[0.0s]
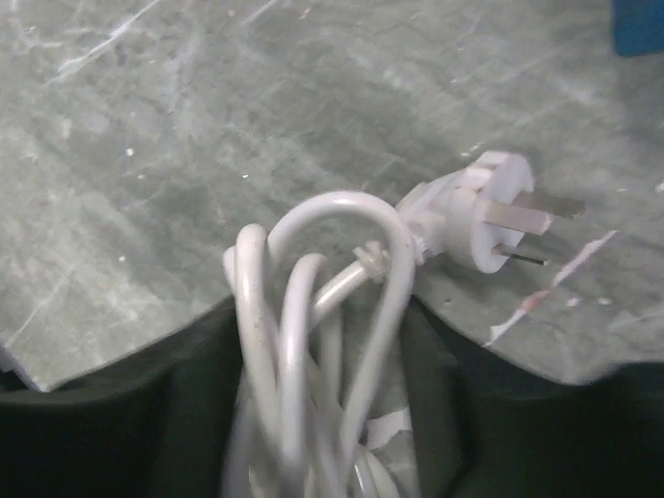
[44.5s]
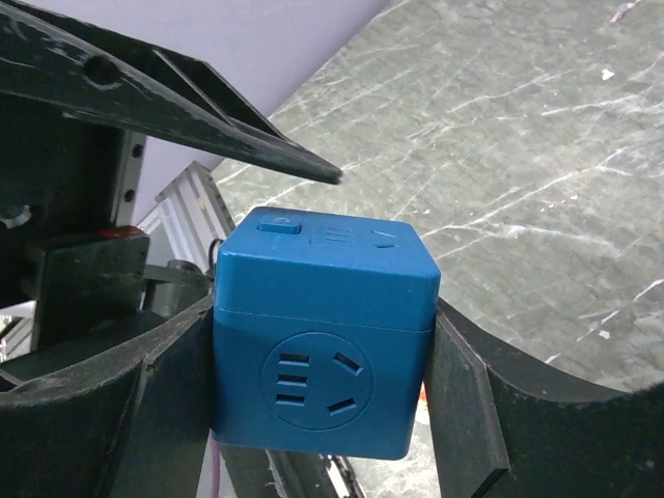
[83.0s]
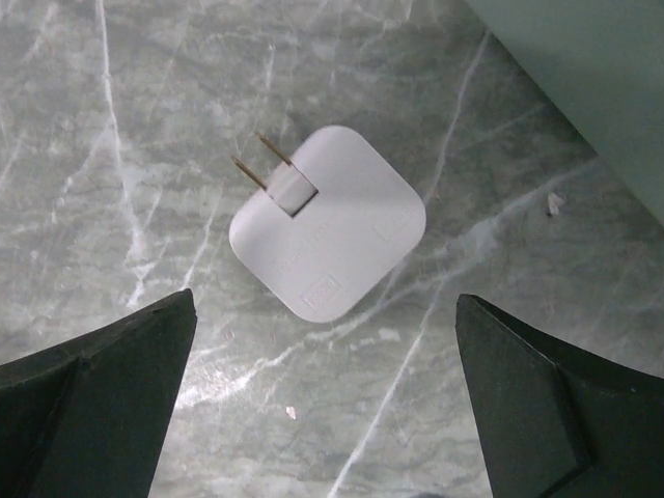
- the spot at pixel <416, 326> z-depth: 7.4 in
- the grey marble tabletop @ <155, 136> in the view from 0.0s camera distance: 7.1 in
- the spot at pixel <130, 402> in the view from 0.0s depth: 2.6 in
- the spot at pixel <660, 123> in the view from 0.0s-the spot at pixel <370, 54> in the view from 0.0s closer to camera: The spot at pixel <660, 123> in the view from 0.0s
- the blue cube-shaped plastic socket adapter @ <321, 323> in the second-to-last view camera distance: 4.5 in
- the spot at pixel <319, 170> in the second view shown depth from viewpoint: 6.2 in
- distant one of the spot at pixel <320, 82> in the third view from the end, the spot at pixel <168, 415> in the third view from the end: The spot at pixel <320, 82> in the third view from the end
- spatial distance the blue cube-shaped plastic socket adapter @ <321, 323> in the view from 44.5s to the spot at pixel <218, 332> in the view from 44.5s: 1.1 in
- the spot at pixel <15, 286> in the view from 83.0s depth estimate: 7.6 in
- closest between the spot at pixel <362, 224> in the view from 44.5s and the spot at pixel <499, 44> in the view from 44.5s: The spot at pixel <362, 224> in the view from 44.5s
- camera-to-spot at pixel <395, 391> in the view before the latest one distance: 4.7 in
